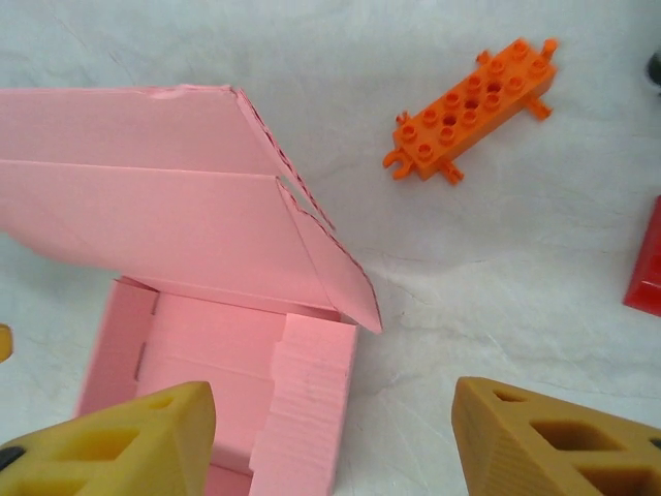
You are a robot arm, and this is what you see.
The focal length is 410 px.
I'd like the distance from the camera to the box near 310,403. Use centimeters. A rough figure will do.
20 cm or so.
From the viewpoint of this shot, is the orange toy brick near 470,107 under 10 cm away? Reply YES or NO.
NO
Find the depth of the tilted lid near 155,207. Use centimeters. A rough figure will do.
About 17 cm.
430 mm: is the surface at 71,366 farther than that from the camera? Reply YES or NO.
NO
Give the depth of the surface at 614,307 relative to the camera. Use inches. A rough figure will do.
Around 8 in.
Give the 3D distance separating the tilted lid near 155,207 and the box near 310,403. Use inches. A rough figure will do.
Just about 5 in.
